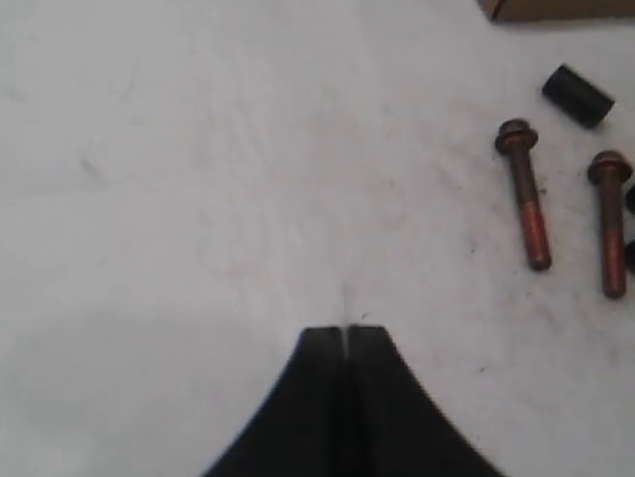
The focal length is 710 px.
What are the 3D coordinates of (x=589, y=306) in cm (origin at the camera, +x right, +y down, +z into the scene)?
(11.3, 2.8, 29.7)

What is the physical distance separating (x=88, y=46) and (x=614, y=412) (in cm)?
26.0

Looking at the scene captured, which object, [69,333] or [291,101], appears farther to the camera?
[291,101]

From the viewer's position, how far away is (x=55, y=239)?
0.255 metres

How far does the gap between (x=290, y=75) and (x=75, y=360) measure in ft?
0.531

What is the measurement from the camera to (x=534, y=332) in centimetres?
28.3

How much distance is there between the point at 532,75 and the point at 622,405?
181 mm

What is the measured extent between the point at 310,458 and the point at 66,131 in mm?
232

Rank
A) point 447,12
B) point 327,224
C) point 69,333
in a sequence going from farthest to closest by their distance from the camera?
point 447,12 → point 327,224 → point 69,333

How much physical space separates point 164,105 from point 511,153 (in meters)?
0.158

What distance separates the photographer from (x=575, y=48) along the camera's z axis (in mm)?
398

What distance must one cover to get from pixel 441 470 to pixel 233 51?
0.914 ft

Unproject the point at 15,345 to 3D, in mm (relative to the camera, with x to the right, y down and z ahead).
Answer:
(-95, 33, 232)

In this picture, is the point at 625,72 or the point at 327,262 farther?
the point at 625,72

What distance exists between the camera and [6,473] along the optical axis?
0.696ft

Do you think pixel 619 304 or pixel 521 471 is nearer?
pixel 521 471

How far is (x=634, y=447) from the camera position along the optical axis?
0.266 meters

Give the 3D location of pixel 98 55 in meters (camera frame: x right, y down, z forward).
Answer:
(-0.094, -0.079, 0.305)

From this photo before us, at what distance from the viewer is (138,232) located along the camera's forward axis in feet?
0.867

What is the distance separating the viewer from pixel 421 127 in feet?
1.086

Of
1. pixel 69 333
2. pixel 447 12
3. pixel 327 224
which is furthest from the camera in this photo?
pixel 447 12

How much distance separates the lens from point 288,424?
0.088m

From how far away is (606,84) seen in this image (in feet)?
1.268
